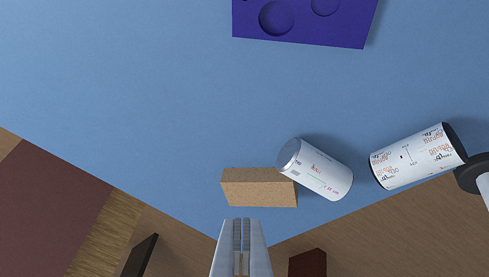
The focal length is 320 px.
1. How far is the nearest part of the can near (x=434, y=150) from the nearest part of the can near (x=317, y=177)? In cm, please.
3.6 centimetres
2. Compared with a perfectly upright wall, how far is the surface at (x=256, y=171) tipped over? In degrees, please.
0°
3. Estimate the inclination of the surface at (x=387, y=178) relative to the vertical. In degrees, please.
66°
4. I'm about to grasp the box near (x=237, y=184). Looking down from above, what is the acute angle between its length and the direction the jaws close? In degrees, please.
13°
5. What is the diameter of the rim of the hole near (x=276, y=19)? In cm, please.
4.6 centimetres
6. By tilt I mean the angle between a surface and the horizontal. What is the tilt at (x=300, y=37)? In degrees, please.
0°
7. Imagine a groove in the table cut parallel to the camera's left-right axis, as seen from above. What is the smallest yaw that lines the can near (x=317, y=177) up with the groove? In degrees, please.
32°
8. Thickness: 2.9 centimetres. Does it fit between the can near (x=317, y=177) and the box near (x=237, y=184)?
No
